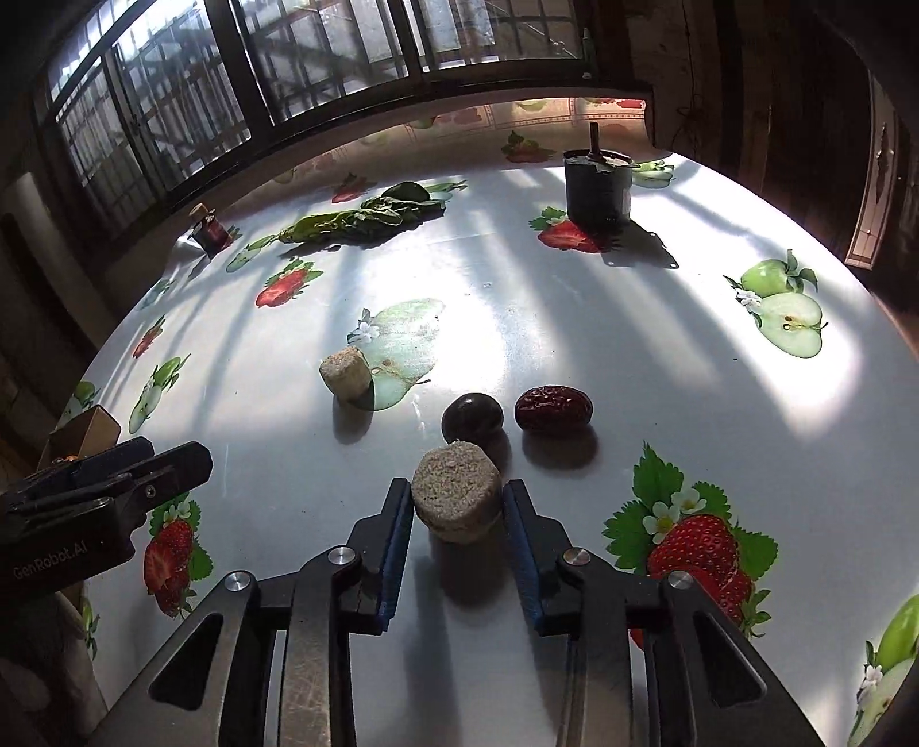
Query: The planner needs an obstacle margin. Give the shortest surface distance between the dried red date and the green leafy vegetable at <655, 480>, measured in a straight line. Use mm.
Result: 27
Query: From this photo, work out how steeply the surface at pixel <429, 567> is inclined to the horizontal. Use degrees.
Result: 0
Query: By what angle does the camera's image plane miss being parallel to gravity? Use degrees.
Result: 47
